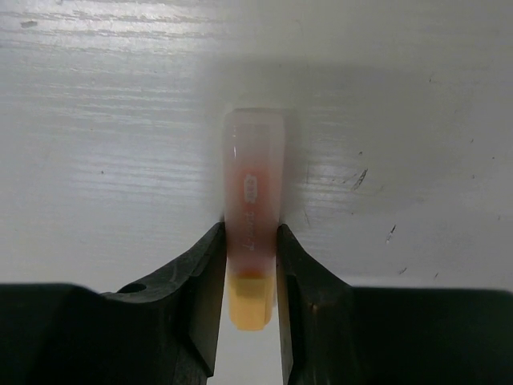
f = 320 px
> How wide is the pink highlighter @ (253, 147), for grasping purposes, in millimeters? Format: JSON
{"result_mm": 24}
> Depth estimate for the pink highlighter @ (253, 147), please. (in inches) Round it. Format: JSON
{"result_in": 5}
